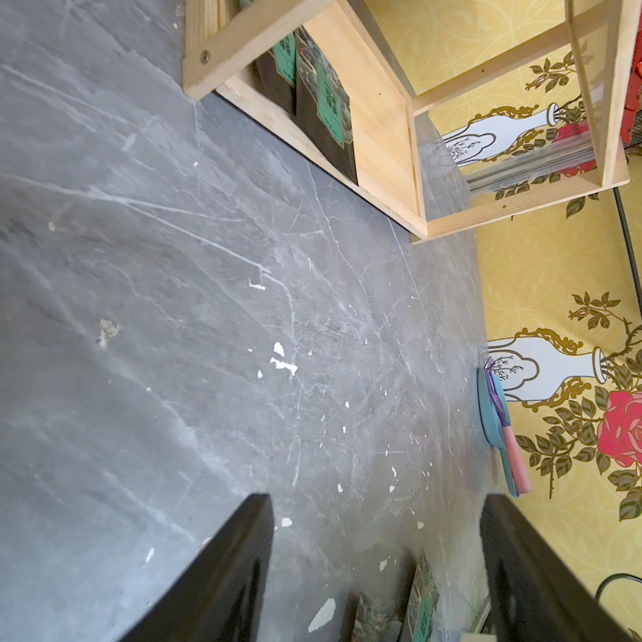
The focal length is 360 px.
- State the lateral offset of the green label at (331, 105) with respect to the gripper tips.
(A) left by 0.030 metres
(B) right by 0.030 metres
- (A) left by 0.030 metres
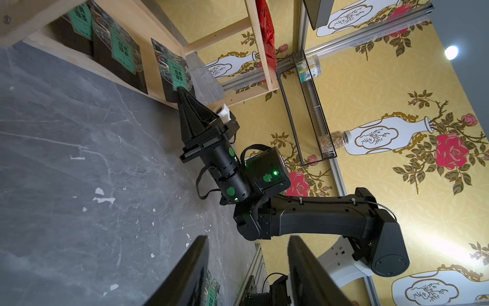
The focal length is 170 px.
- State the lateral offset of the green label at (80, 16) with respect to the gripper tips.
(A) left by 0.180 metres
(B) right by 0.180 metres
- (A) left by 0.180 metres
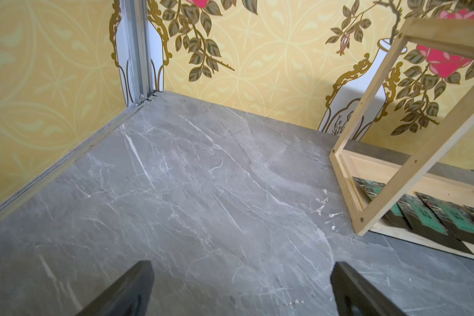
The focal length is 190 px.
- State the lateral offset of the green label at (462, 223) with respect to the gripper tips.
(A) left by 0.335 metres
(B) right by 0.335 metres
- (B) right by 0.335 metres
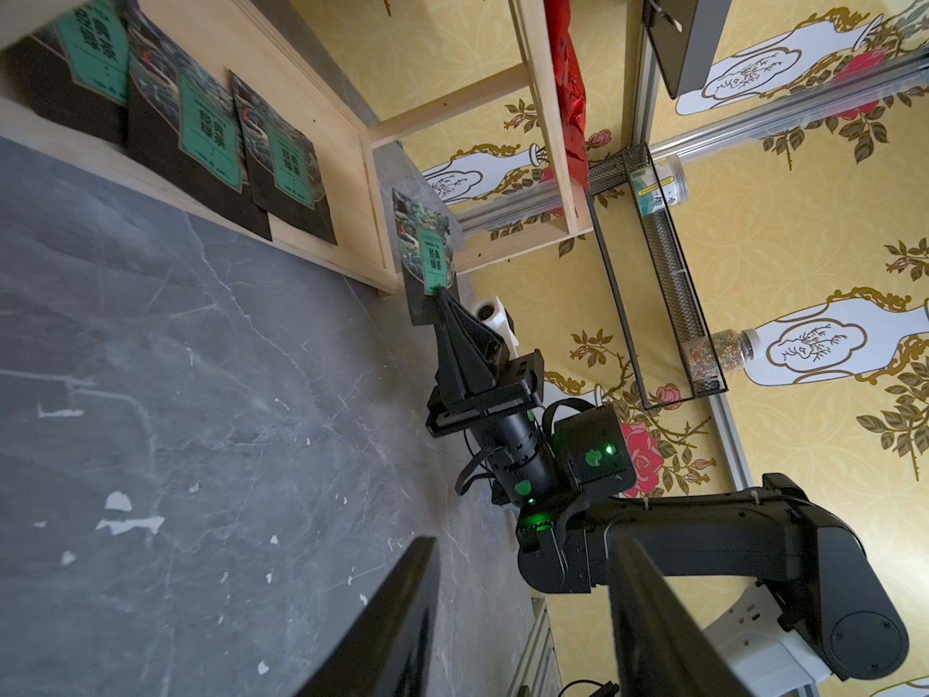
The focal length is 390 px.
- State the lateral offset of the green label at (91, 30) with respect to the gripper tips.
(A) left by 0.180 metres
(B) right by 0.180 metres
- (A) left by 0.180 metres
